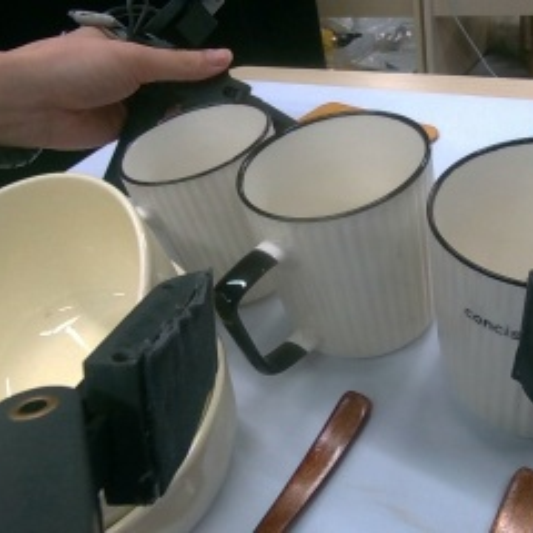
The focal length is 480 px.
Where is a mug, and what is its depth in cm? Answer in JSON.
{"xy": [332, 183], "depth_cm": 25.8}
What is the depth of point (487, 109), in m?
0.412
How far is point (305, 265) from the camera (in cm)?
20.0
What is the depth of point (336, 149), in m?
0.251
